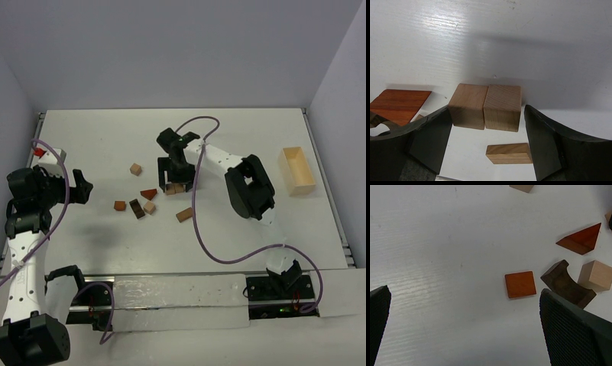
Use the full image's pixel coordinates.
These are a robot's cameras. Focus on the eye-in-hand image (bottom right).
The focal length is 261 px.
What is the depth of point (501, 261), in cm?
34.3
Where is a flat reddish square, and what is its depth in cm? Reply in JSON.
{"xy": [520, 284], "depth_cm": 32.2}
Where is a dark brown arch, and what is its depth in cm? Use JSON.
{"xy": [566, 287], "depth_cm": 33.6}
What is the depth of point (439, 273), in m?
0.329
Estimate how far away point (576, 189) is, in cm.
38.3
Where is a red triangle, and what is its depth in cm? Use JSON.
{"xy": [580, 239], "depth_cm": 33.3}
